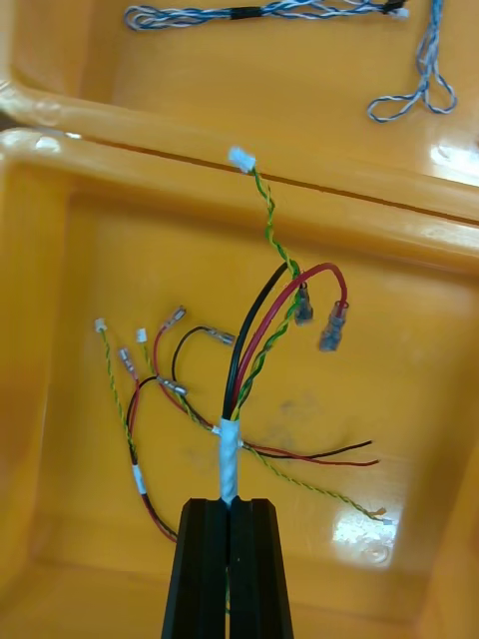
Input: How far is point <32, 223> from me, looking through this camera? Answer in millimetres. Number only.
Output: 209
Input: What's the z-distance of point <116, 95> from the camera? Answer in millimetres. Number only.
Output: 231
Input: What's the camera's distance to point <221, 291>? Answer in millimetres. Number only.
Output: 252
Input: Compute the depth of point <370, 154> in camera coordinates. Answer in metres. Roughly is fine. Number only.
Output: 0.24
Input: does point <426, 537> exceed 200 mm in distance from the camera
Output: Yes.
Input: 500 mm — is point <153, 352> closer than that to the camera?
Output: Yes.
